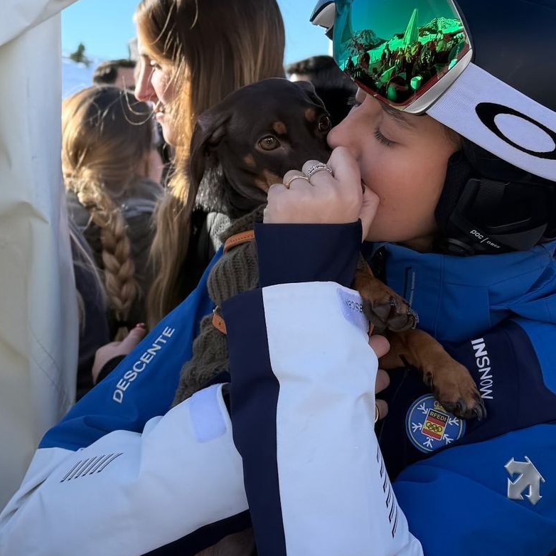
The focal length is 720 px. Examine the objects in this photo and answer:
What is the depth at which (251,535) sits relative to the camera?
157 centimetres

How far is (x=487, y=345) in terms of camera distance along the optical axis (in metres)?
1.48

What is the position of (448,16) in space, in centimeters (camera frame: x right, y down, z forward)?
(33, -51, 140)

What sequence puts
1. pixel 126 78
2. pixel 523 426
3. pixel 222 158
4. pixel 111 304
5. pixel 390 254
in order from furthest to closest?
pixel 126 78, pixel 111 304, pixel 222 158, pixel 390 254, pixel 523 426

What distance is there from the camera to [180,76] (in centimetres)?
261

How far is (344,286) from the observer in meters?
1.27

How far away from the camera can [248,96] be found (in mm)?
2350

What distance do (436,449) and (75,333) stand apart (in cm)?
114

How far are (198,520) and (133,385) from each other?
0.51m

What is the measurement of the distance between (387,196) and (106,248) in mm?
1789

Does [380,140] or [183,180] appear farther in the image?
[183,180]

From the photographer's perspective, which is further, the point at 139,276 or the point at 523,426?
the point at 139,276

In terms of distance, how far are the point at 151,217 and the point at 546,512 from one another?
231 centimetres

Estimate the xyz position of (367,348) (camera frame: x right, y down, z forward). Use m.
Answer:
(0.16, 0.12, 1.24)

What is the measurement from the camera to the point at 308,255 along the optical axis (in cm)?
126

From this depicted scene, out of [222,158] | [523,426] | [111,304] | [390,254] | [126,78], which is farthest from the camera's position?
[126,78]

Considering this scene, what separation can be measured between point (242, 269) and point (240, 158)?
764 millimetres

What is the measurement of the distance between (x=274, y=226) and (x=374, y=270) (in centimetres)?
63

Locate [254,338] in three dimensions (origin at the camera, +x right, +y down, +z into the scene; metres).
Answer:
(-0.04, 0.10, 1.22)

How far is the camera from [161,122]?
2.93 metres

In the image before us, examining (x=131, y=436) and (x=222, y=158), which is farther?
(x=222, y=158)

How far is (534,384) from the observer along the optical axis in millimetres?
1361

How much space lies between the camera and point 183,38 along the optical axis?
2565 millimetres
